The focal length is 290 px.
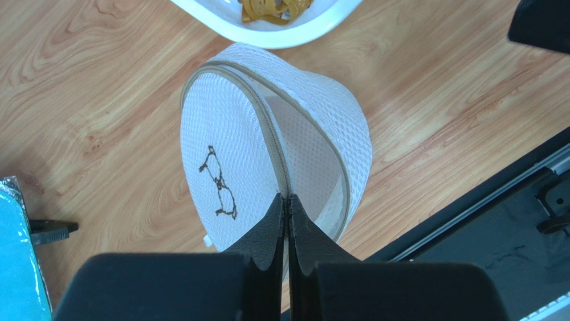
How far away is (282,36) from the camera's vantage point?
19.4 cm

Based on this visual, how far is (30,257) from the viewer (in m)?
0.29

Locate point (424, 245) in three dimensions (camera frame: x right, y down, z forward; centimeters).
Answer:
(14.1, 8.6, 30.0)

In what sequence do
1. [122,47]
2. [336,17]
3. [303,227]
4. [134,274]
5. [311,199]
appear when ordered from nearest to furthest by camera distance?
[134,274] < [303,227] < [311,199] < [336,17] < [122,47]

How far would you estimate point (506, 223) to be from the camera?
0.29 metres

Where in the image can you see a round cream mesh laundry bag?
[227,133]

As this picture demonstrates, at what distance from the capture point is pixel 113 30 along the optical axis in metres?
0.29

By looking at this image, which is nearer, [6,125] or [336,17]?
[336,17]

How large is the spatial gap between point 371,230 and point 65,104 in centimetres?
35.1

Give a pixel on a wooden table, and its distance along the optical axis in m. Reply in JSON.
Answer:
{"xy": [100, 100], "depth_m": 0.302}

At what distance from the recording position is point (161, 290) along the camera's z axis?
31 millimetres

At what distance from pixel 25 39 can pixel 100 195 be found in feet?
0.58

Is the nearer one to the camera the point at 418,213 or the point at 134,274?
the point at 134,274

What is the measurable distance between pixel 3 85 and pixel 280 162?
35.4 centimetres

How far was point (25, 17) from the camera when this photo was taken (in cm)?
29.4

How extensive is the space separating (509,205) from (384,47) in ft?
0.65

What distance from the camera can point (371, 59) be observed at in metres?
0.28

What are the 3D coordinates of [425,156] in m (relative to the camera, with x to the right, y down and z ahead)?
(0.135, -0.007, 0.285)

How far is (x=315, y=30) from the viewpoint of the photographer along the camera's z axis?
0.19m
